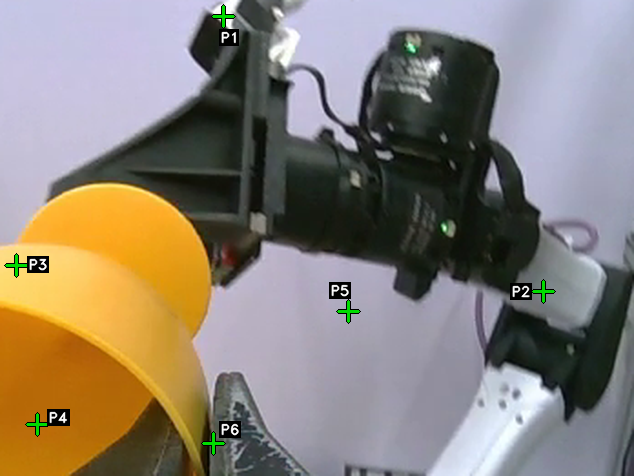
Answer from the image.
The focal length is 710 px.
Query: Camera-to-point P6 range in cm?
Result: About 10.3 cm
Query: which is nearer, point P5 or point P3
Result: Point P3
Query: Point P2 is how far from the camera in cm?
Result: About 53.2 cm
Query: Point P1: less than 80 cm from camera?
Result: Yep
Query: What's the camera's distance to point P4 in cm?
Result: About 15.6 cm
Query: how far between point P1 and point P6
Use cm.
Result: About 31.7 cm
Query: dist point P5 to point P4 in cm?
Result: About 65.8 cm
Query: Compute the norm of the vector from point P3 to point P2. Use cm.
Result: About 46.6 cm
